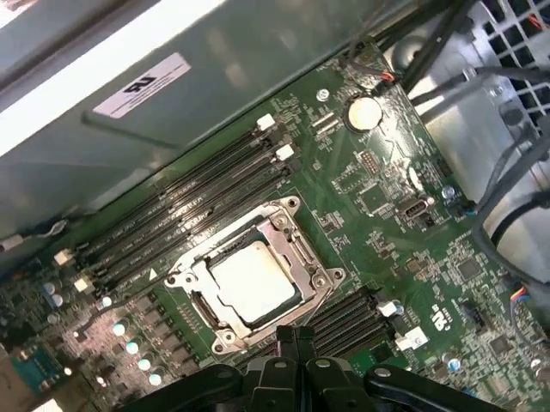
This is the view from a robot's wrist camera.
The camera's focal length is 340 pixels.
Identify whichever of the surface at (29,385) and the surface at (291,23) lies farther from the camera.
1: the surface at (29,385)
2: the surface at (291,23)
1
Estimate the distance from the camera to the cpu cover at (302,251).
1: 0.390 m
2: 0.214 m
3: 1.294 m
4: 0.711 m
2
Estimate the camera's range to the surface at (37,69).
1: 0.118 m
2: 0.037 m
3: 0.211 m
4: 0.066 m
4
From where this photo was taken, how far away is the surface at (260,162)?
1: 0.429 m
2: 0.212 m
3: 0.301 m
2
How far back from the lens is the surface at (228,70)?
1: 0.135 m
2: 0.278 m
1
